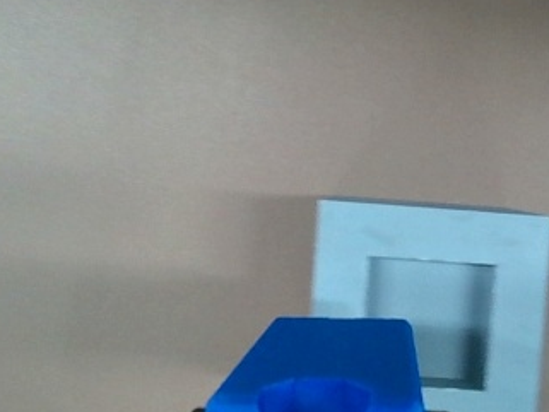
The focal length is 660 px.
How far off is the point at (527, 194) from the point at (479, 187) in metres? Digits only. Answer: 0.025
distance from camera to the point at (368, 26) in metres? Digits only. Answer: 0.324
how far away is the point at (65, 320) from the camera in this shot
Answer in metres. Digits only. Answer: 0.348
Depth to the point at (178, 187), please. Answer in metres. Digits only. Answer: 0.338
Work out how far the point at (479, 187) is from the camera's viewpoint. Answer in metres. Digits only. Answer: 0.321
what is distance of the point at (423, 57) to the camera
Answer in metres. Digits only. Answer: 0.322
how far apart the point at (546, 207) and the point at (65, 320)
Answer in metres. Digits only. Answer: 0.248
